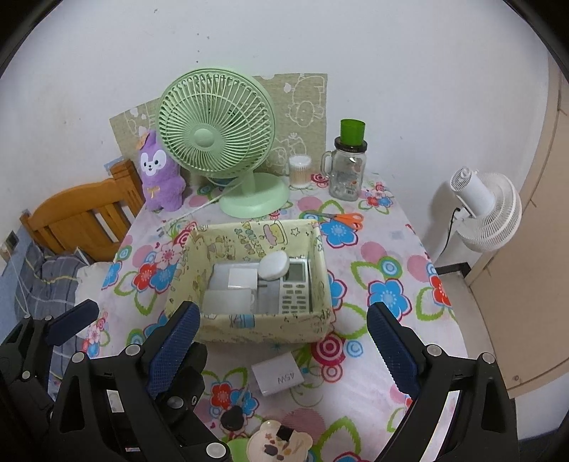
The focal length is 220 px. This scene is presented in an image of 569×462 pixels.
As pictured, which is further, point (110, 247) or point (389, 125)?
point (110, 247)

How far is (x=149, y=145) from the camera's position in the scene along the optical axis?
442 millimetres

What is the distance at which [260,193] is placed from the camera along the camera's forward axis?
496 millimetres

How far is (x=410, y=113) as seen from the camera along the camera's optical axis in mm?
451

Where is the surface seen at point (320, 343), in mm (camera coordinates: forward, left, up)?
(286, -54, -142)

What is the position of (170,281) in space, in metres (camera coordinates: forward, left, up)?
(0.375, 0.215, -0.072)

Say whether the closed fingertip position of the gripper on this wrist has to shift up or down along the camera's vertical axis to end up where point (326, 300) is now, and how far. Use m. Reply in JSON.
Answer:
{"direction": "down", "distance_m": 0.025}

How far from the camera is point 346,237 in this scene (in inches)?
16.45

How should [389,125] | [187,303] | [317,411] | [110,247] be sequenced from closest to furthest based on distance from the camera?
[187,303]
[317,411]
[389,125]
[110,247]

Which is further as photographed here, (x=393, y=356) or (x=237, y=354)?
(x=237, y=354)

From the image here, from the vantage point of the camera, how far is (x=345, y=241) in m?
0.412

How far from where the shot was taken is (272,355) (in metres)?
0.279

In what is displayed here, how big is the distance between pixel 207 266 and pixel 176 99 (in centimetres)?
27.7

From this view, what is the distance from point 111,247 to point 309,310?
2.869 feet

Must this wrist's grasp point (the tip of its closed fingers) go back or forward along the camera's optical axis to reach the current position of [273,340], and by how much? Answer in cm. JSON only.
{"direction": "forward", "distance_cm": 13.9}

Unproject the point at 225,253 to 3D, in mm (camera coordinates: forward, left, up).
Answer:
(357, 96, -16)

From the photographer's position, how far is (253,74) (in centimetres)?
38.8

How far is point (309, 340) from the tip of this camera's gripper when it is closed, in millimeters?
176

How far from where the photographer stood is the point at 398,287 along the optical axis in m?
0.333

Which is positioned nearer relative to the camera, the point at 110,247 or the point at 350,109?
the point at 350,109

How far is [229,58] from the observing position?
352mm

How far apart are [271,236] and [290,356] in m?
0.176

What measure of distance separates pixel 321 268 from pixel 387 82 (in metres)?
0.504

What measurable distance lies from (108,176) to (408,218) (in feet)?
3.566

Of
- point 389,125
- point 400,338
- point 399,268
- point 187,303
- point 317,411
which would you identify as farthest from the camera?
point 389,125

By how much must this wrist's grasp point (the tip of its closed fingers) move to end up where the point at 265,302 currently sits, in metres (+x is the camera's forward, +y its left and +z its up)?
(0.197, 0.027, -0.054)

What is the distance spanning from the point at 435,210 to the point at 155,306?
0.951m
